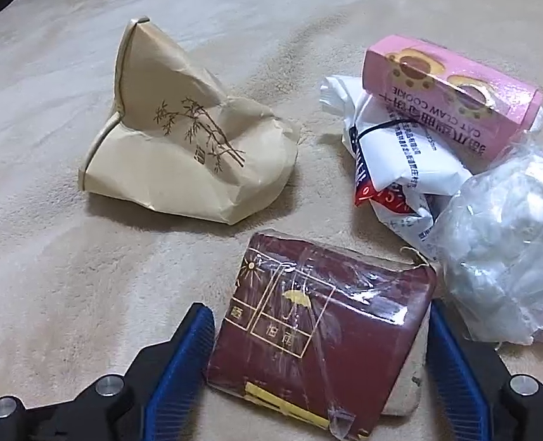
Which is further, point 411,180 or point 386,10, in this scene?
point 386,10

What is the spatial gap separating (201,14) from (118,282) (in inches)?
11.98

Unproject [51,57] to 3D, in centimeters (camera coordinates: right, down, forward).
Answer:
(-23.9, -16.8, 34.2)

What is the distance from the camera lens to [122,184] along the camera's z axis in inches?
6.05

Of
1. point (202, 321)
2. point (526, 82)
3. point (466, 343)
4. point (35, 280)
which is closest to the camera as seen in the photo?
point (466, 343)

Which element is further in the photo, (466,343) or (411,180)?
(411,180)

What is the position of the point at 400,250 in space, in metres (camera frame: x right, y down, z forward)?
(0.047, 0.011, 0.140)

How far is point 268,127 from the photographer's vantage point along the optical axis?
5.86 inches

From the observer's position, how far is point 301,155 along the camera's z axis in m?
0.180

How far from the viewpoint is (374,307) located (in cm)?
9.8

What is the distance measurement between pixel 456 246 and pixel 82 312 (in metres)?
0.130

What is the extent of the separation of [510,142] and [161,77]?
126mm

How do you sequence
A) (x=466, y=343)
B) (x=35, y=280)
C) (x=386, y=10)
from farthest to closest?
1. (x=386, y=10)
2. (x=35, y=280)
3. (x=466, y=343)

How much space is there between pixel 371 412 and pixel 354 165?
11.1 cm

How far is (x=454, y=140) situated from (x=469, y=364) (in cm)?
8.1

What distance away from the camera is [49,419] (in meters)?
0.068

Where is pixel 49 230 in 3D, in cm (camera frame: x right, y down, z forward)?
(-10.3, 0.5, 16.0)

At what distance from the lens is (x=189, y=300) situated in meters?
0.134

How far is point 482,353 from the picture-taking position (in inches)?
3.23

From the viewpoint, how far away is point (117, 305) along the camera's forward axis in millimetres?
135

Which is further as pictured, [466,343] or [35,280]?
[35,280]

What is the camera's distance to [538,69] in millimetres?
217

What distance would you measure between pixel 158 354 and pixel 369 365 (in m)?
0.054
